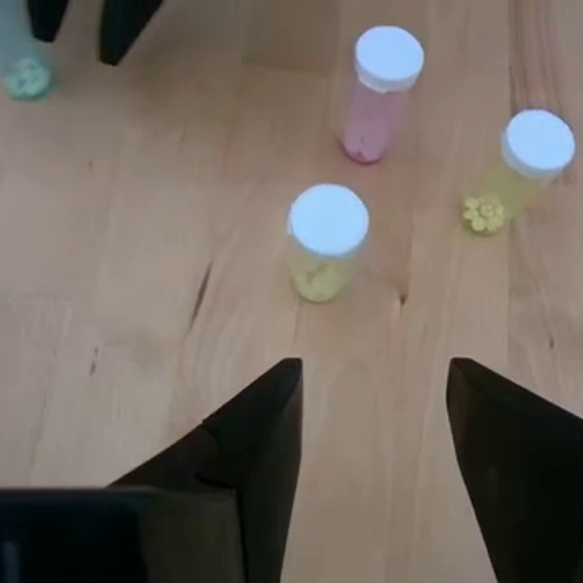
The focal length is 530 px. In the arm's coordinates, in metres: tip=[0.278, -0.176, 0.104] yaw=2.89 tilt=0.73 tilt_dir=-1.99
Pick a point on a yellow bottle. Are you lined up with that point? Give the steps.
Yellow bottle: pixel (536, 136)
Going straight down, the gripper lands at: (311, 441)
Gap right in the picture ≈ 0.076 m
Gap up in the picture ≈ 0.103 m
Picture right, in the arm's axes = (cos(yaw), sin(yaw)) = (cos(2.89), sin(2.89)) = (-0.969, 0.249)
Picture up, in the arm's axes = (-sin(yaw), cos(yaw)) = (-0.249, -0.969)
Move = gap right × picture right + gap up × picture up = 0.076 × (-0.969, 0.249) + 0.103 × (-0.249, -0.969) = (-0.099, -0.081) m
Goal = tip + move = (0.278, -0.176) + (-0.099, -0.081) = (0.179, -0.257) m
Distance to move = √((-0.099)² + (-0.081)²) = 0.128 m
Lined up (within 0.02 m)? 0.128 ≥ 0.02, so no
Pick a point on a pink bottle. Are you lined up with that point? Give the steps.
Pink bottle: pixel (389, 51)
Going straight down, the gripper lands at: (311, 441)
Gap right in the picture ≈ 0.022 m
Gap up in the picture ≈ 0.138 m
Picture right, in the arm's axes = (cos(yaw), sin(yaw)) = (cos(2.89), sin(2.89)) = (-0.969, 0.249)
Picture up, in the arm's axes = (-sin(yaw), cos(yaw)) = (-0.249, -0.969)
Move = gap right × picture right + gap up × picture up = 0.022 × (-0.969, 0.249) + 0.138 × (-0.249, -0.969) = (-0.056, -0.128) m
Goal = tip + move = (0.278, -0.176) + (-0.056, -0.128) = (0.222, -0.304) m
Distance to move = √((-0.056)² + (-0.128)²) = 0.140 m
Lined up (within 0.02 m)? 0.140 ≥ 0.02, so no
